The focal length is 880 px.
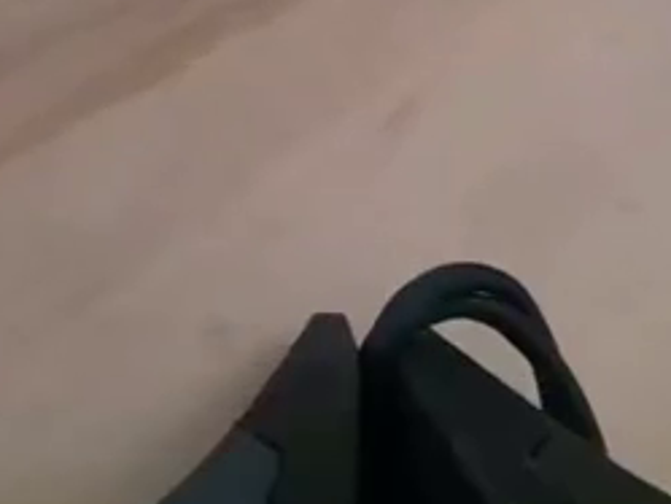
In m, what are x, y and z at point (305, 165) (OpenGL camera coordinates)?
(-0.004, 0.012, -0.120)

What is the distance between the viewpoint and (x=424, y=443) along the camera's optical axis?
8.2 centimetres

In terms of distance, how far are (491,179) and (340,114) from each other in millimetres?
26

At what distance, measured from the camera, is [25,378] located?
9.4 centimetres

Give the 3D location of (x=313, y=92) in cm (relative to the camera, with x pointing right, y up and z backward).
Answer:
(-0.3, 2.3, -12.5)

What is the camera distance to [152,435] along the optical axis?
0.098 meters

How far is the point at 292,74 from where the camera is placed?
124 millimetres

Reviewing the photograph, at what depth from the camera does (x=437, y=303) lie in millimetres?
110

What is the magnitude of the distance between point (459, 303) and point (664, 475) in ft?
0.139

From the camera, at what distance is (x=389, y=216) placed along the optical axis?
0.122 metres

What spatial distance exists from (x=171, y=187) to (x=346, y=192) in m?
0.025

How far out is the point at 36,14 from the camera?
11.0cm

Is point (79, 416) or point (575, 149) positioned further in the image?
point (575, 149)

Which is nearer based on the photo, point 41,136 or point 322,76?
point 41,136

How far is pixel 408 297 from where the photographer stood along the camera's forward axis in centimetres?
10.8

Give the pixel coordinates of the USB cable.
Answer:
(489, 327)

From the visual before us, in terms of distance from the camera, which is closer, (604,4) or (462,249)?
(462,249)

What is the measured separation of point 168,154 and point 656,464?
0.267ft
